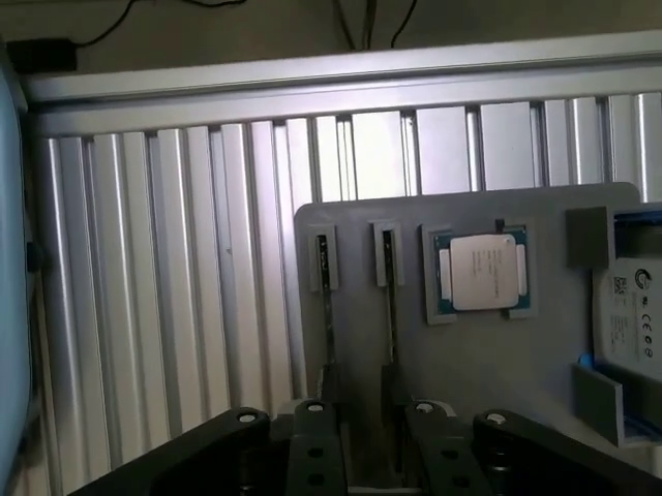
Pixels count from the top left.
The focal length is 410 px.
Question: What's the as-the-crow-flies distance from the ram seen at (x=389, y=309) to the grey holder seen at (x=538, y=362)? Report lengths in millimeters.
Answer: 97

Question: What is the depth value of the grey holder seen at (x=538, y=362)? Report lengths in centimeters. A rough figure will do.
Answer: 24

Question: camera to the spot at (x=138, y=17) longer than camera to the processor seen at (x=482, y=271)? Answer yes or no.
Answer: Yes

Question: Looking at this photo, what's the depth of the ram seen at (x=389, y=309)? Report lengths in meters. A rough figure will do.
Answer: 0.24

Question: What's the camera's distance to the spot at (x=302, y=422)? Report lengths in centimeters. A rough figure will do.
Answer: 10

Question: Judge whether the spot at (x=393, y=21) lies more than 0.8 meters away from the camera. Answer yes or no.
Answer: Yes

